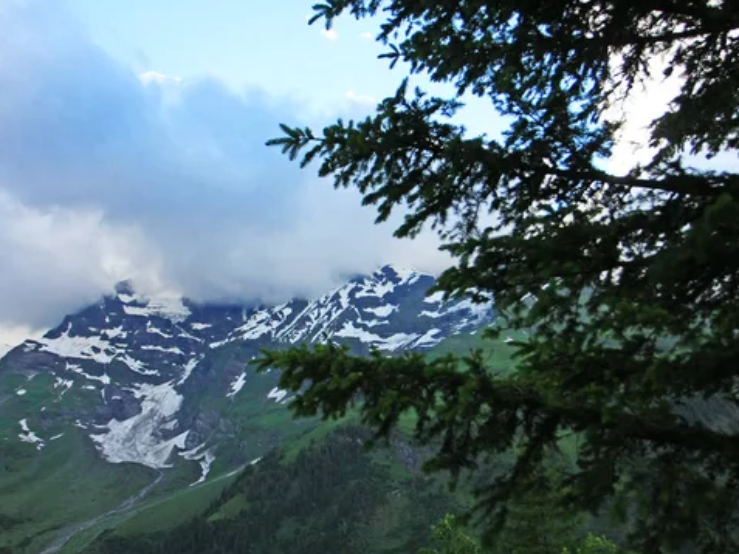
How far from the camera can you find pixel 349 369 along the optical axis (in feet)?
20.4

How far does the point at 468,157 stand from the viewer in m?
7.23

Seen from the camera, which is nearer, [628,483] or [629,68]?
[628,483]

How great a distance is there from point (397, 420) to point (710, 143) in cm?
592

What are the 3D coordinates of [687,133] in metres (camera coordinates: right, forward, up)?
(4.39, 8.15, 1.98)

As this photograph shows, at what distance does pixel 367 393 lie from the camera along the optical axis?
626 centimetres

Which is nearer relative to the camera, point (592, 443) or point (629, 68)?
point (592, 443)

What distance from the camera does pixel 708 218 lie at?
4.95 m

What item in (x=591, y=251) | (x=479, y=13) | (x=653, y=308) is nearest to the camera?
(x=653, y=308)

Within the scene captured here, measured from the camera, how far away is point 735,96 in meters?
7.72

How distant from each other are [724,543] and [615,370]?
220 centimetres

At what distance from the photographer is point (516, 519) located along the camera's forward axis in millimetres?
22372

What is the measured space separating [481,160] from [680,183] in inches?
90.6

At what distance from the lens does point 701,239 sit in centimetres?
512

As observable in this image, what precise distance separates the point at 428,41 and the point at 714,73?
3855mm

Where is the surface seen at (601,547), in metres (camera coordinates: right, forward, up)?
(8.48, 21.22, -9.87)

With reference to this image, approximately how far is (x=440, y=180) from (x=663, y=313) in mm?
3201

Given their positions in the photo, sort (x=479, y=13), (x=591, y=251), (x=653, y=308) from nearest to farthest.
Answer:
(x=653, y=308)
(x=591, y=251)
(x=479, y=13)

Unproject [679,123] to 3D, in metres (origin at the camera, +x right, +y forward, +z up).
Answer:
(4.07, 7.74, 2.02)

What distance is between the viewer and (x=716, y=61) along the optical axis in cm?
791

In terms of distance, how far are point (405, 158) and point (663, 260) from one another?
3.48 meters

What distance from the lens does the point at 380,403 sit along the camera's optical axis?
613cm

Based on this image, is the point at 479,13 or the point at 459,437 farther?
the point at 479,13
